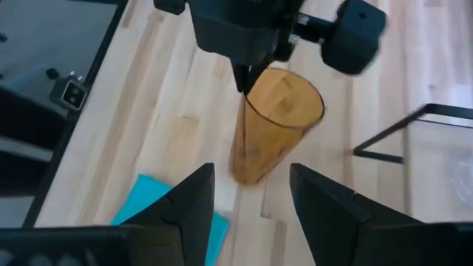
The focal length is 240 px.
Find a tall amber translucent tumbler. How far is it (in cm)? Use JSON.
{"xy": [281, 106], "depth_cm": 29.5}
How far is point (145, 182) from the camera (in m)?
0.388
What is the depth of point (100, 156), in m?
0.426
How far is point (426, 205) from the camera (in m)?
0.234
